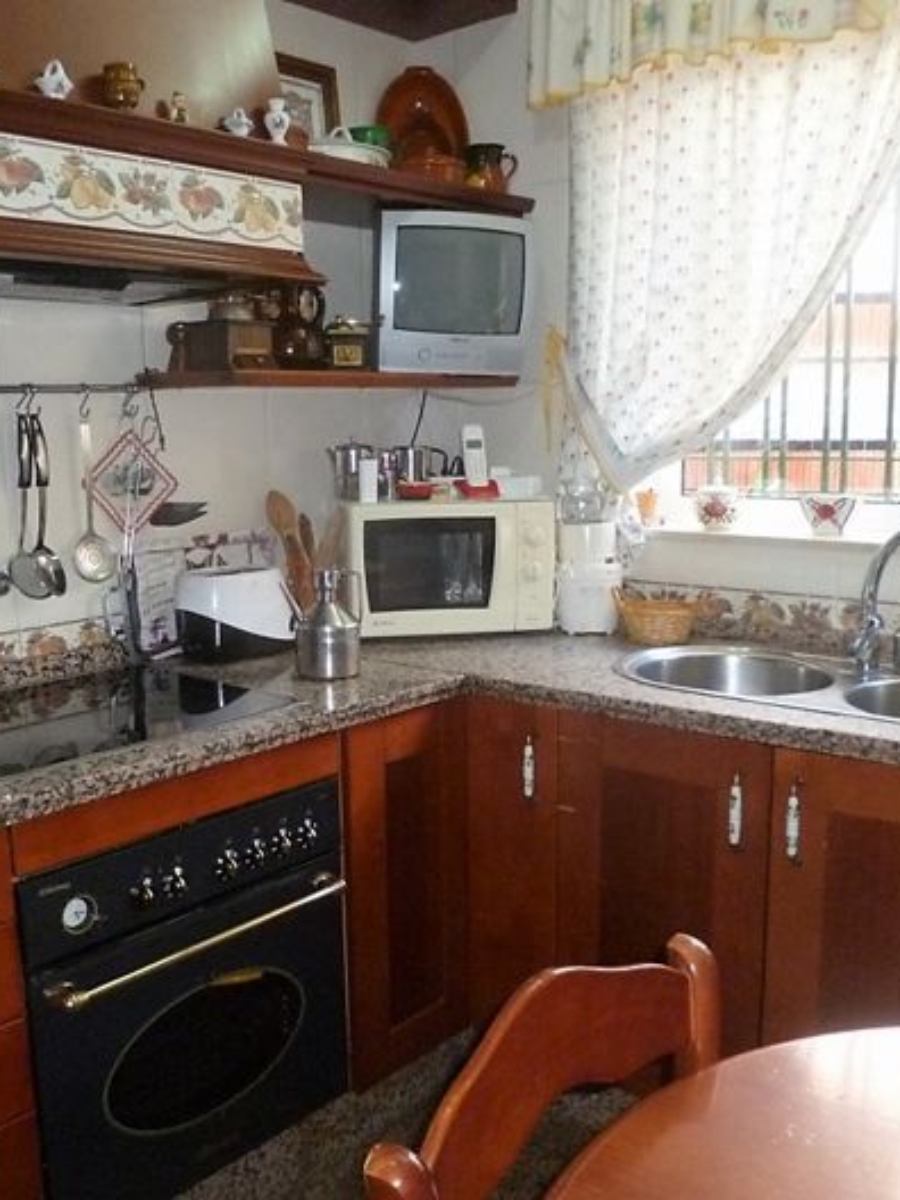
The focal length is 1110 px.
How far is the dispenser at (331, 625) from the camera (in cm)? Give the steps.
Opposite edges: (328, 569), (328, 682)
Real size across the view ≈ 22.1 cm
Apparent size = 682 − 569 = 113 px
Distance = focal length × real size / apparent size = 1110 × 22.1 / 113 = 217.1 cm
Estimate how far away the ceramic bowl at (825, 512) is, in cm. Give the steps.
Opposite edges: (800, 503), (857, 503)
Real size across the view ≈ 12.3 cm
Apparent size = 857 − 800 = 57 px
Distance = focal length × real size / apparent size = 1110 × 12.3 / 57 = 239.5 cm
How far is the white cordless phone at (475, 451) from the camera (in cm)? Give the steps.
Opposite edges: (470, 423), (478, 487)
Real size across the view ≈ 15.5 cm
Apparent size = √((478 − 470)² + (487 − 423)²) = 64 px
Distance = focal length × real size / apparent size = 1110 × 15.5 / 64 = 268.8 cm
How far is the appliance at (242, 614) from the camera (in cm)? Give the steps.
Opposite edges: (174, 614), (296, 614)
Real size across the view ≈ 26.0 cm
Apparent size = 296 − 174 = 122 px
Distance = focal length × real size / apparent size = 1110 × 26.0 / 122 = 236.6 cm
